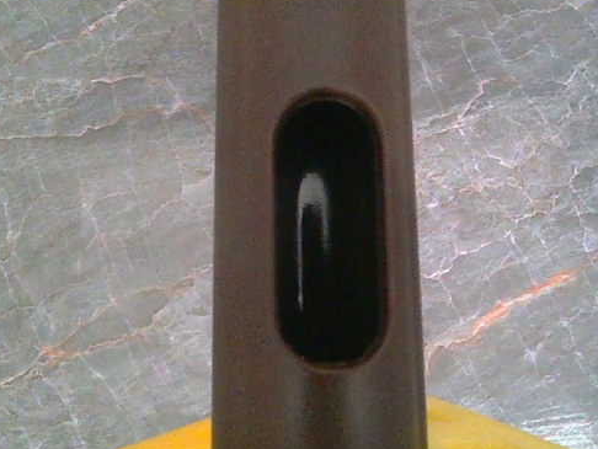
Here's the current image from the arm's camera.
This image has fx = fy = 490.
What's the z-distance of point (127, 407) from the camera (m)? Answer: 0.215 metres, roughly.
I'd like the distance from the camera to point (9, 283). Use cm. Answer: Estimated at 22.0 centimetres.
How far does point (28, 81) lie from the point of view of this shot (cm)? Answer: 22.6 centimetres from the camera.
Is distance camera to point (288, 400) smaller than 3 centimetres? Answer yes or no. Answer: No
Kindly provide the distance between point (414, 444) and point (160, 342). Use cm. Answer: It comes to 18.0 centimetres.
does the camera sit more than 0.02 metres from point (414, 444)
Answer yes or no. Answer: Yes
